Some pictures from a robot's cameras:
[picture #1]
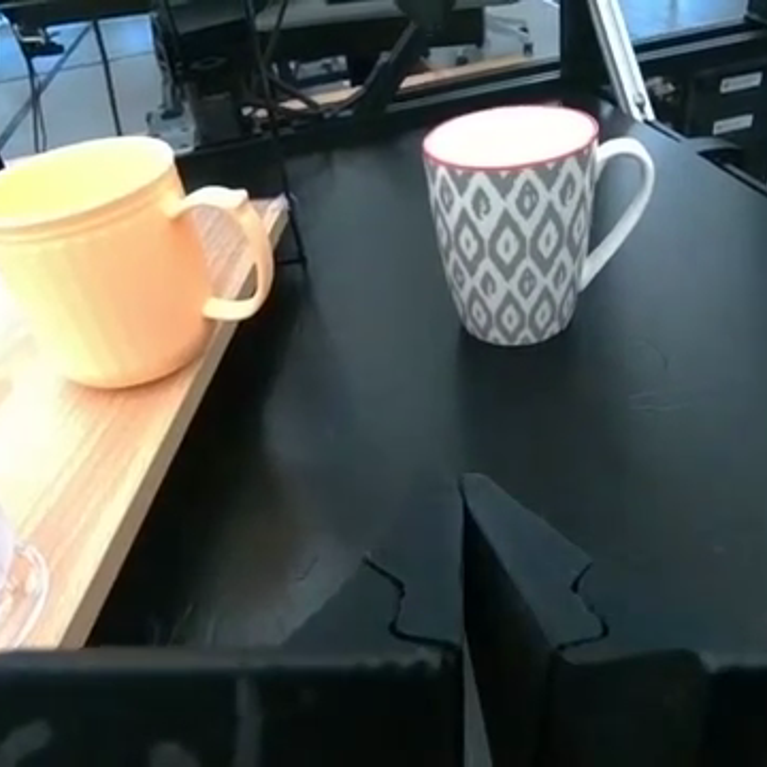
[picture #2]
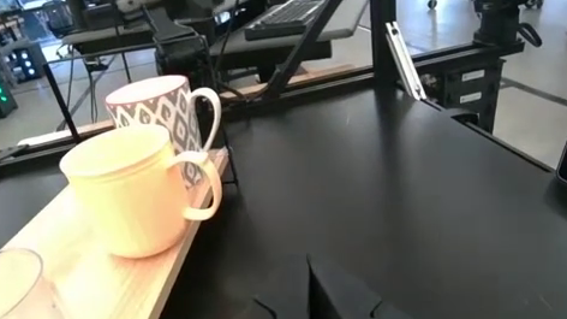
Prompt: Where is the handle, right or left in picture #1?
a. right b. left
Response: a

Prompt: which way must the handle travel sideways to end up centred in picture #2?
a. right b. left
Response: a

